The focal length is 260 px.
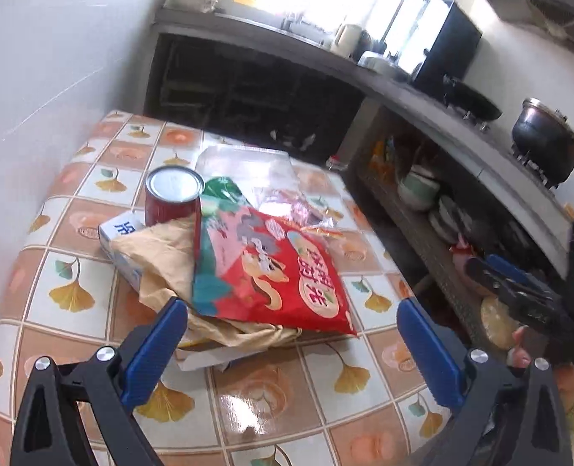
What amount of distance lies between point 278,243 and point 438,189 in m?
0.92

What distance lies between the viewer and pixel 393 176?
104.5 cm

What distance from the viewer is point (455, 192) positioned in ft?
3.62

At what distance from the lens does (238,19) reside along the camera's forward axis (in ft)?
2.48

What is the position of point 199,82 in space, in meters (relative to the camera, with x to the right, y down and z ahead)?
(-0.494, -0.845, 1.226)

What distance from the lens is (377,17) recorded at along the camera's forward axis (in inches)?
46.60

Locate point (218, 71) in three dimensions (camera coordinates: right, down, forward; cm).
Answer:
(-37.2, -88.1, 118.3)

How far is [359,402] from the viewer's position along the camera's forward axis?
0.746 feet

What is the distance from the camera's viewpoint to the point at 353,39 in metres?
1.23

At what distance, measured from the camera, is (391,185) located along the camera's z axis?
1044mm

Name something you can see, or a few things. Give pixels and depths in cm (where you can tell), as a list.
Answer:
- white box (120,237)
- red can (173,199): 23.1 cm
- tiled table (272,406): 20.2 cm
- red snack bag (276,271): 22.6 cm

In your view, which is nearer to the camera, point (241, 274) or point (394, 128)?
point (241, 274)

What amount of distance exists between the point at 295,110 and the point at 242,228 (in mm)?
1357

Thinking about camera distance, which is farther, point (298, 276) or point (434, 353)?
point (298, 276)

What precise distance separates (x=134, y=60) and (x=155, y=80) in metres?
0.37

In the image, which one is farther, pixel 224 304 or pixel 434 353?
pixel 224 304

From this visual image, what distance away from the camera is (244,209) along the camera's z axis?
0.25 meters

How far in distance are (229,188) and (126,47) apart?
0.65 m
